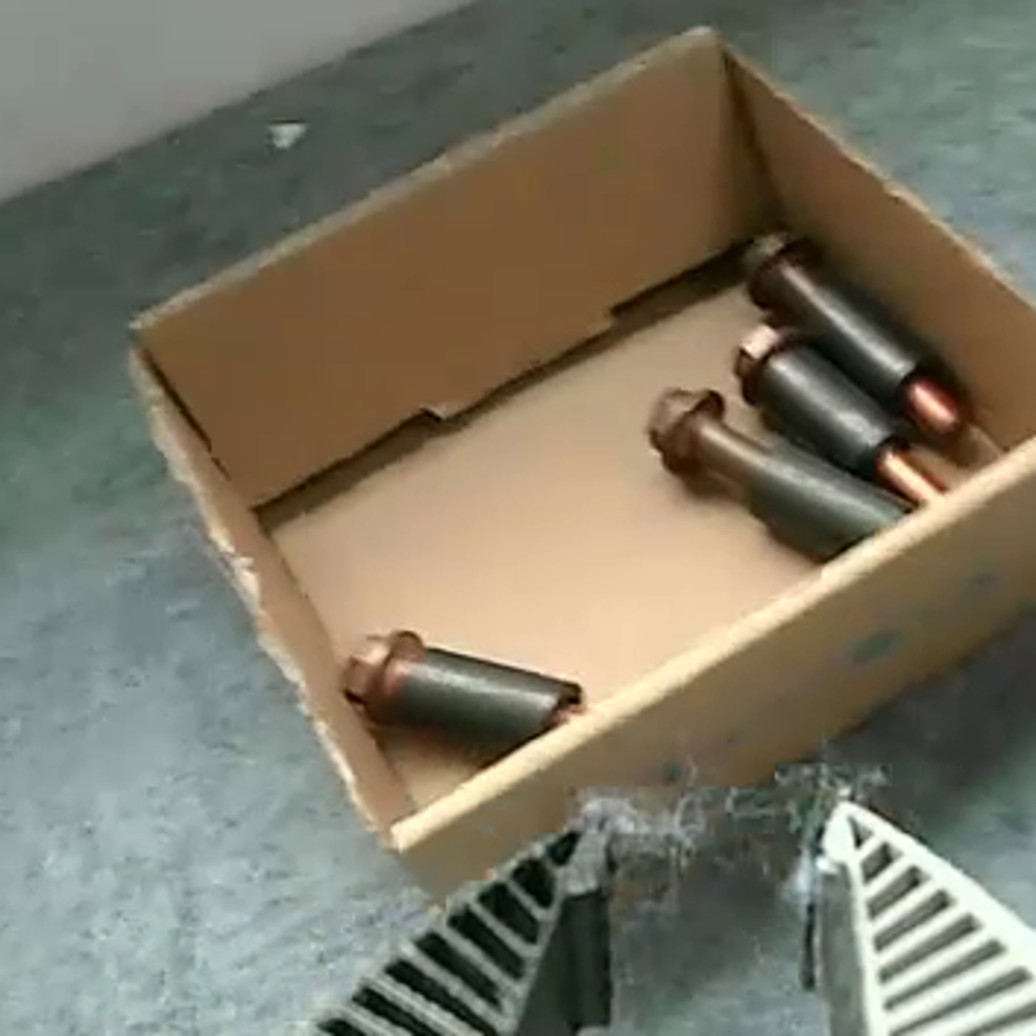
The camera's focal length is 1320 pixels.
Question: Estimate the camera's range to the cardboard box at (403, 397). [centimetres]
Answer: 31.5 cm

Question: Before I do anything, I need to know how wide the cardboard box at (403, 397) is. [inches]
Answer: 6.1 in

